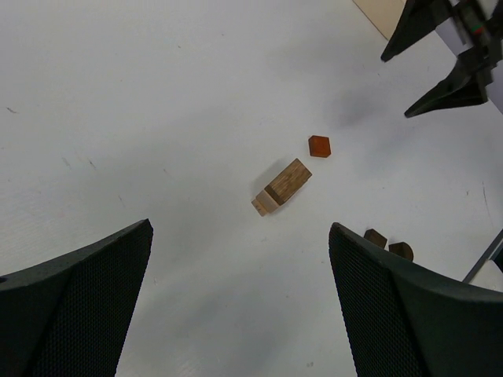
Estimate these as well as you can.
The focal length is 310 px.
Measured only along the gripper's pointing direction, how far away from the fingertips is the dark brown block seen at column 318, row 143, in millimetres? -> 279 mm.
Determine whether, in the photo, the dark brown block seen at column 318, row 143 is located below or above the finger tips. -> Above.
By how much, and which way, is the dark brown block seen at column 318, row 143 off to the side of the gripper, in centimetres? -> 10.8 cm right.
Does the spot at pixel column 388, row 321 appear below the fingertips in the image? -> Yes.
